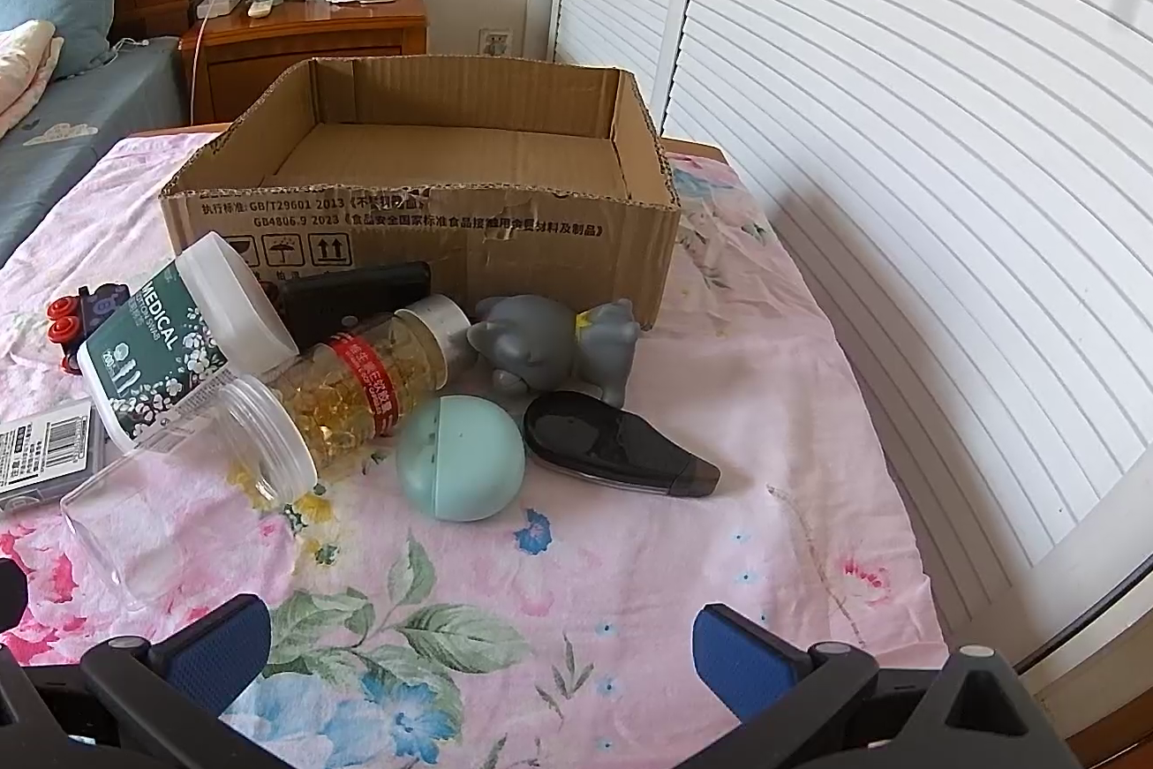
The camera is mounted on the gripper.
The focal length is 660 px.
Before I do anything, I need to know how wide the teal egg at (459, 447) is. Answer in centimetres. Answer: 5.1
Range to the floral cloth at (523, 642)? Answer in centimetres. Answer: 22.5
For this image, determine the depth of the teal egg at (459, 447). Answer in centimetres. Answer: 25.6
In terms of depth, which comes first from the camera: the cardboard box at (576, 160) or the grey toy at (538, 343)? Answer: grey toy
